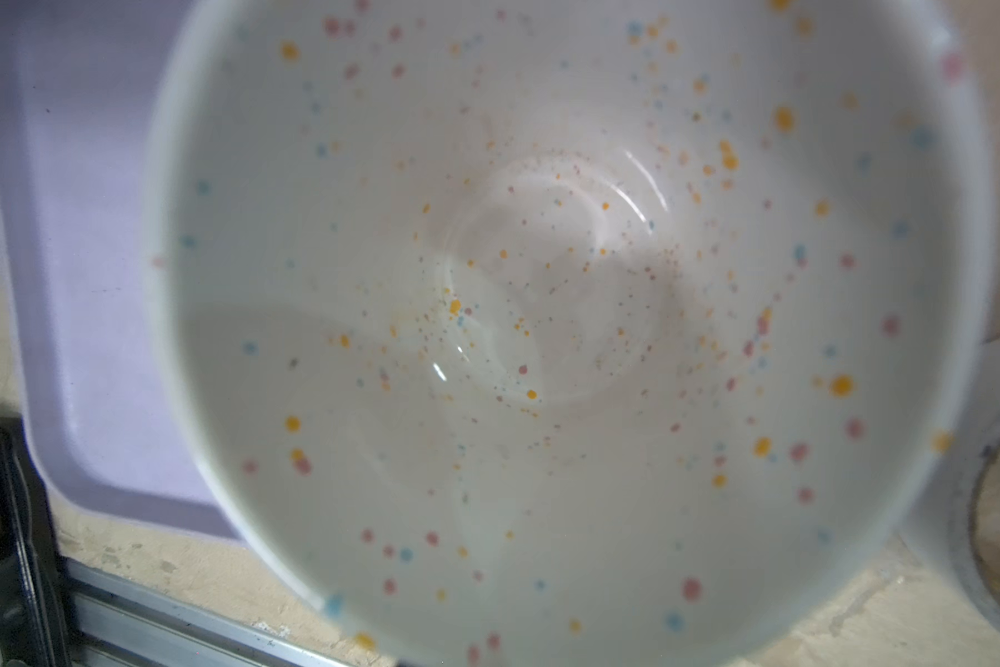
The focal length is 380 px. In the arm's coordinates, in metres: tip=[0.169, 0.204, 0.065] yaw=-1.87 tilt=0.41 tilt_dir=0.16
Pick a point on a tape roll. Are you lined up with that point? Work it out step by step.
Tape roll: pixel (942, 515)
Where the gripper would land: (548, 453)
Offset right in the picture ≈ 0.117 m
Offset up in the picture ≈ -0.003 m
Picture right, in the arm's axes = (cos(yaw), sin(yaw)) = (cos(-1.87), sin(-1.87)) = (-0.295, -0.956)
Picture up, in the arm's axes = (-sin(yaw), cos(yaw)) = (0.956, -0.295)
Move = offset right * picture right + offset up * picture up = 0.117 * (-0.295, -0.956) + (-0.003) * (0.956, -0.295) = (-0.037, -0.111) m
Goal = tip + move = (0.169, 0.204) + (-0.037, -0.111) = (0.132, 0.093) m
Distance to move = sqrt((-0.037)^2 + (-0.111)^2) = 0.117 m
Lined up (within 0.02 m)? 0.117 >= 0.02, so no
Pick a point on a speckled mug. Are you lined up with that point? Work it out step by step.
Speckled mug: pixel (568, 262)
Where the gripper would land: (548, 453)
Offset right in the picture ≈ 0.009 m
Offset up in the picture ≈ 0.067 m
Picture right, in the arm's axes = (cos(yaw), sin(yaw)) = (cos(-1.87), sin(-1.87)) = (-0.295, -0.956)
Picture up, in the arm's axes = (-sin(yaw), cos(yaw)) = (0.956, -0.295)
Move = offset right * picture right + offset up * picture up = 0.009 * (-0.295, -0.956) + 0.067 * (0.956, -0.295) = (0.061, -0.028) m
Goal = tip + move = (0.169, 0.204) + (0.061, -0.028) = (0.230, 0.176) m
Distance to move = sqrt(0.061^2 + (-0.028)^2) = 0.067 m
Lined up (within 0.02 m)? 0.067 >= 0.02, so no
